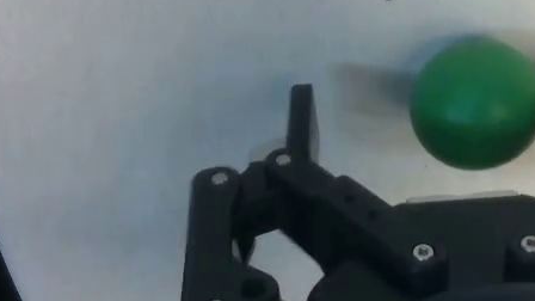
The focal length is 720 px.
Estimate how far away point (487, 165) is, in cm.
24.1
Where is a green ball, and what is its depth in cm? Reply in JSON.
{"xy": [477, 108], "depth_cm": 22.6}
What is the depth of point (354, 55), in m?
0.26
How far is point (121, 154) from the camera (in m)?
0.31
